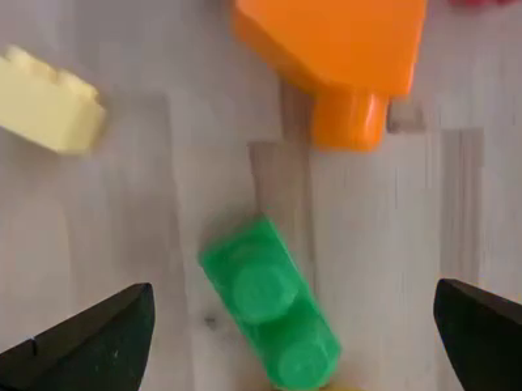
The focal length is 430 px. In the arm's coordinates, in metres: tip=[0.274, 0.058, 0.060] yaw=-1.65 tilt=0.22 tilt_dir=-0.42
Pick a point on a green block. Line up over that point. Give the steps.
Green block: pixel (247, 263)
Spot straight below the gripper: (290, 272)
Gap right in the picture ≈ -0.014 m
Gap up in the picture ≈ 0.003 m
Picture right, in the arm's axes = (cos(yaw), sin(yaw)) = (cos(-1.65), sin(-1.65)) = (-0.079, -0.997)
Picture up, in the arm's axes = (-sin(yaw), cos(yaw)) = (0.997, -0.079)
Move = gap right · picture right + gap up · picture up = -0.014 · (-0.079, -0.997) + 0.003 · (0.997, -0.079) = (0.004, 0.014) m
New position = tip + move = (0.274, 0.058) + (0.004, 0.014) = (0.278, 0.072) m
Distance to move = √(0.004² + 0.014²) = 0.015 m
Lined up already (within 0.02 m)? 0.015 < 0.02, so yes
